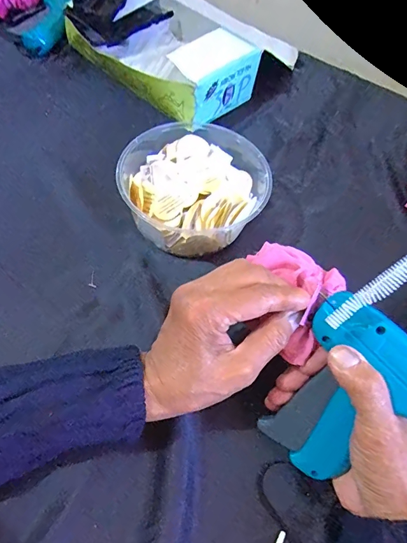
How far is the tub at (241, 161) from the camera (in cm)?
39.1
